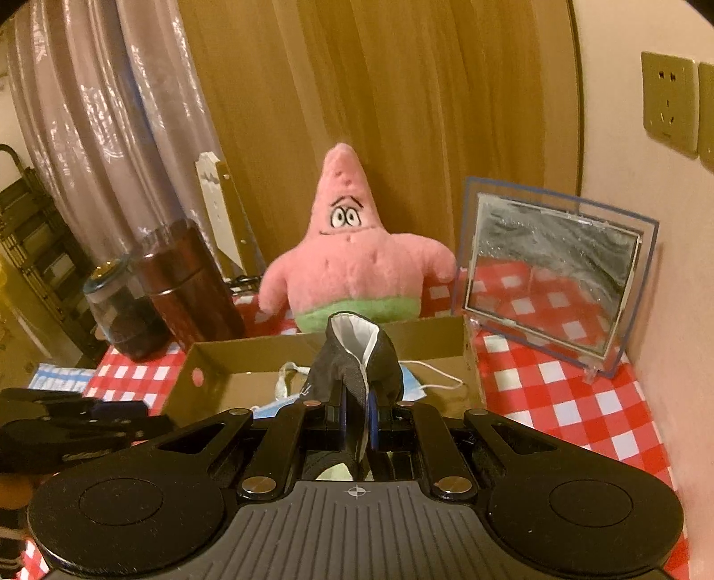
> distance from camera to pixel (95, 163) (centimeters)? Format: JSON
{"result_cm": 120.5}
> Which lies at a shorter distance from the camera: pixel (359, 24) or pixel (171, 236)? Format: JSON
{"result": "pixel (359, 24)"}
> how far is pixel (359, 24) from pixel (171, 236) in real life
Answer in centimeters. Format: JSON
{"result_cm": 35.5}
